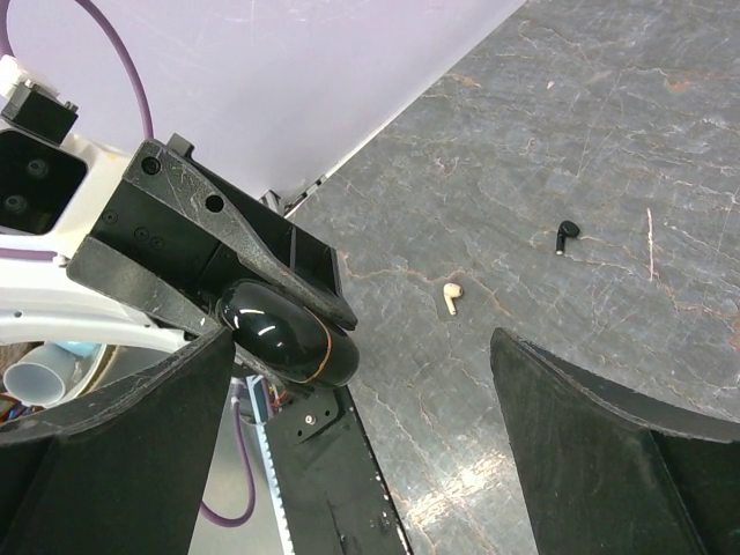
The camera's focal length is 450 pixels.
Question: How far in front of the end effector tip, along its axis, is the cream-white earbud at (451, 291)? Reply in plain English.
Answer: Around 20.3 centimeters forward.

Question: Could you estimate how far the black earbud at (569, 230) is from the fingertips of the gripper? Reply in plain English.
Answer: The gap is 33.1 centimeters.

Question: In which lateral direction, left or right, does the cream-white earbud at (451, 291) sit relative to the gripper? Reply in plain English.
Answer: Right for the cream-white earbud at (451, 291).

